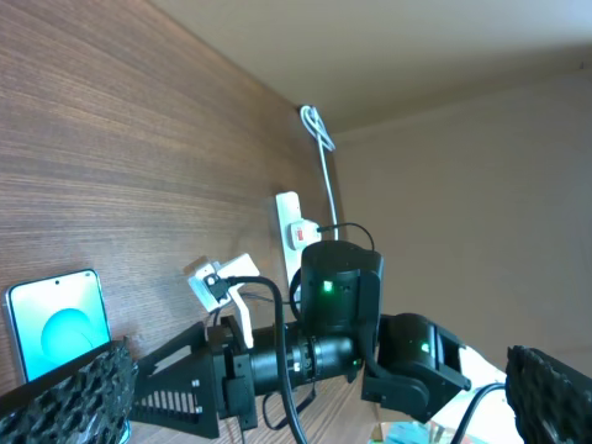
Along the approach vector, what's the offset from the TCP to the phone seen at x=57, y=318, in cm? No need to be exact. 16 centimeters.
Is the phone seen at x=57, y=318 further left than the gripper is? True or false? True.
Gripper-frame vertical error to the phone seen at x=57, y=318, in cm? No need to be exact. 12 centimeters down.
